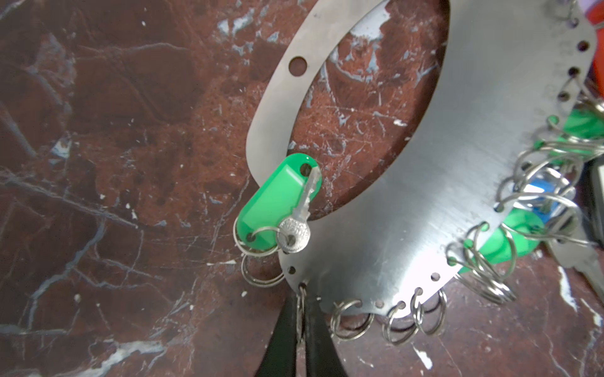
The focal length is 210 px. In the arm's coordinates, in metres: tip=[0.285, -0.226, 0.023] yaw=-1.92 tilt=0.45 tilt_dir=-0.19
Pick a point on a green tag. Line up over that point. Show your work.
Green tag: pixel (271, 204)
Spot straight below the gripper: (301, 291)
Error right in the picture ≈ -0.014 m
Error up in the picture ≈ 0.043 m
Picture right, in the arm's axes = (cos(yaw), sin(yaw)) = (cos(-1.92), sin(-1.92)) = (-0.342, -0.940)
Picture up, in the arm's axes = (-sin(yaw), cos(yaw)) = (0.940, -0.342)
Move = error right * picture right + error up * picture up = -0.014 * (-0.342, -0.940) + 0.043 * (0.940, -0.342) = (0.045, -0.002) m
New position = tip + move = (0.285, -0.226) + (0.045, -0.002) = (0.330, -0.228) m
Length of the move = sqrt(0.045^2 + (-0.002)^2) = 0.045 m
Lined up to begin with (within 0.02 m)? 0.045 >= 0.02, so no
